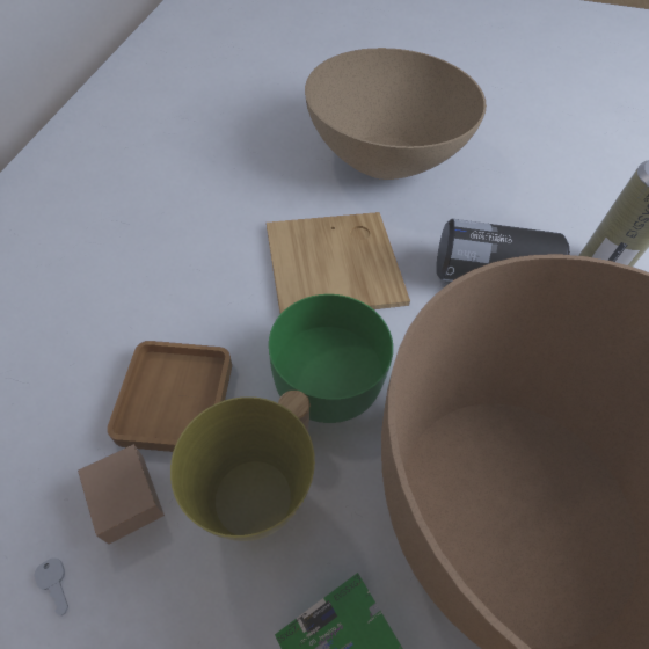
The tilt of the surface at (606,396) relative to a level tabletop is 75 deg.
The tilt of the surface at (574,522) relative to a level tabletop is 0 deg.
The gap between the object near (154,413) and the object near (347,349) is 39 mm.
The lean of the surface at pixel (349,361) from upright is 90 deg.
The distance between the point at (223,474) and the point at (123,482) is 76 mm.
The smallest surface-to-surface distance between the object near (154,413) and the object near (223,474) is 22 mm.
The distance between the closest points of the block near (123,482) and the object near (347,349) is 125 mm.
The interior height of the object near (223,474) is 86 mm.
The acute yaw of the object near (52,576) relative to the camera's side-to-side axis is 56 deg.
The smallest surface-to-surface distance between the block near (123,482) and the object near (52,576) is 33 mm.
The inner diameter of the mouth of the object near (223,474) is 93 mm.
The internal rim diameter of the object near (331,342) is 107 mm.
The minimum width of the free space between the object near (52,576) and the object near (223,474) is 112 mm.
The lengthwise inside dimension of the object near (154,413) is 90 mm.
